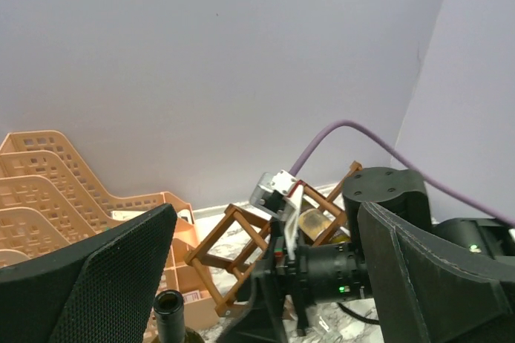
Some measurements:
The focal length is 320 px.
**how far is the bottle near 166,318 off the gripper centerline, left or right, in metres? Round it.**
0.11 left

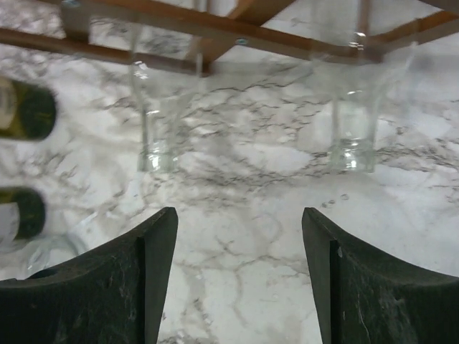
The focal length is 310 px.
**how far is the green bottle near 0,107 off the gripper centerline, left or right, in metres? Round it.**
0.26 left

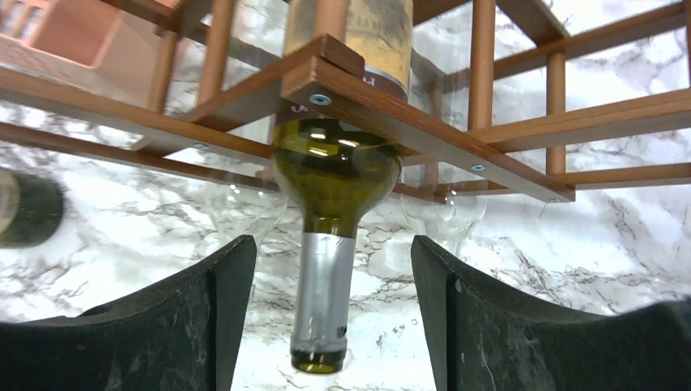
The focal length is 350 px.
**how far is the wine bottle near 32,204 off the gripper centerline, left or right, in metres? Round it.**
0.28 left

